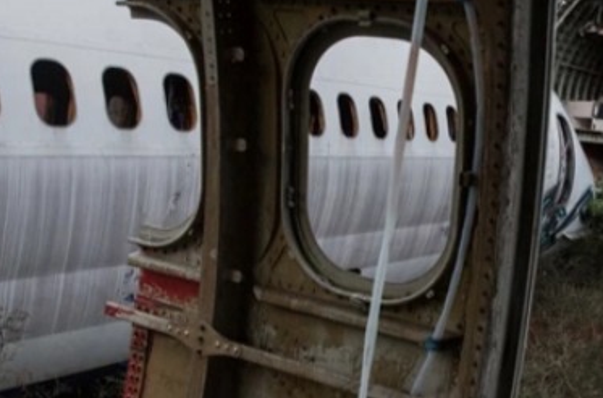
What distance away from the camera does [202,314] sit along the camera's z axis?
11.9 feet

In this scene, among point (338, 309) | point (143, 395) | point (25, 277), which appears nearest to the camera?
point (338, 309)

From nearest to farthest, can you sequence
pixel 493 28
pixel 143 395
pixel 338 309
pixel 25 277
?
pixel 493 28 → pixel 338 309 → pixel 143 395 → pixel 25 277

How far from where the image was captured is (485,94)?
2.81m

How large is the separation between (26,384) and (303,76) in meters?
5.55

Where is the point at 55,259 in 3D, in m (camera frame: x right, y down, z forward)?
(-2.03, 0.52, 8.12)

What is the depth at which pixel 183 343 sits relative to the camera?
385 cm

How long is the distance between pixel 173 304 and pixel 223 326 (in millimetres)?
412

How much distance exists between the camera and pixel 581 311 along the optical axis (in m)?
10.6

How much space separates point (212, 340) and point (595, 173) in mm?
16164

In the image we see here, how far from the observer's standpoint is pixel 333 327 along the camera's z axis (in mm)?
3405

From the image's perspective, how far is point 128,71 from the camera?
8857 millimetres

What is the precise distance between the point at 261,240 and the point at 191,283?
42cm

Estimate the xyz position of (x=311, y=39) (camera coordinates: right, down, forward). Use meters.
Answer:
(0.04, -0.57, 3.39)

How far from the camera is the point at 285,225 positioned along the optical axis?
11.7 feet

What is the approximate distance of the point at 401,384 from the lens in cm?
319

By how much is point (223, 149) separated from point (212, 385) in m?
0.92

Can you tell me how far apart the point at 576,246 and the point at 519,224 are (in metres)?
11.7

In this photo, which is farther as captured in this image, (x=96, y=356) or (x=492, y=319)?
(x=96, y=356)

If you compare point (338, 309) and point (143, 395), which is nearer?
point (338, 309)

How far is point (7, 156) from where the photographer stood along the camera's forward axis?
7.66 m

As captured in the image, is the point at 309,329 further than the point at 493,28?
Yes

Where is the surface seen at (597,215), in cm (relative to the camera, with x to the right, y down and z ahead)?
(459, 24, 1396)
